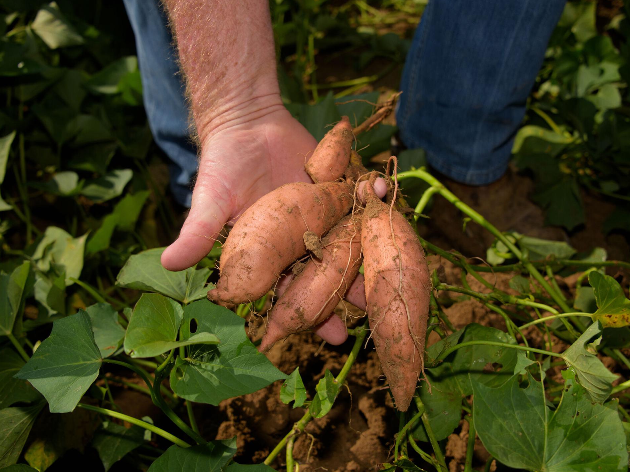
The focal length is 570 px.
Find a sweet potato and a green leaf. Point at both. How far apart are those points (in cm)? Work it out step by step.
Sweet potato: at (395, 296), depth ≈ 46.3 cm
Green leaf: at (551, 431), depth ≈ 39.4 cm
Offset across the image ≈ 13.0 cm
Depth offset = 46.3 - 39.4 = 6.9 cm
Total distance = √(offset across the image² + depth offset²) = √(13.0² + 6.9²) = 14.7 cm
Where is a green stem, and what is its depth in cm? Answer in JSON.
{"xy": [339, 384], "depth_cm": 44.6}
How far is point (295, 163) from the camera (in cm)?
58.1
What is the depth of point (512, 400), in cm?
39.7
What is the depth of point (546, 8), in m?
0.626
